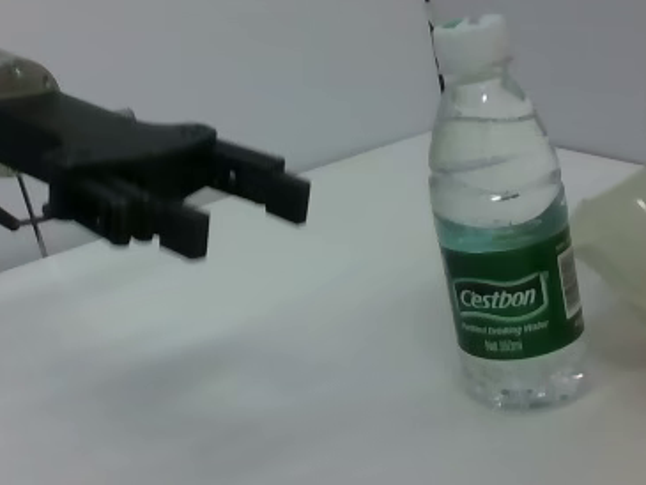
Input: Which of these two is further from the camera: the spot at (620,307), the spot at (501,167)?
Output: The spot at (620,307).
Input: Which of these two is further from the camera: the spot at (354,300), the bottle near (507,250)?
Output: The spot at (354,300).
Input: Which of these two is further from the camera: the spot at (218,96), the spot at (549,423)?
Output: The spot at (218,96).
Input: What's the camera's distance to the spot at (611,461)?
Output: 0.448 meters.
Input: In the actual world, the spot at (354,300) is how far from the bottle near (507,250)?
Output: 0.213 meters.
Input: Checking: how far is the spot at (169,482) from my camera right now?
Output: 0.505 meters.
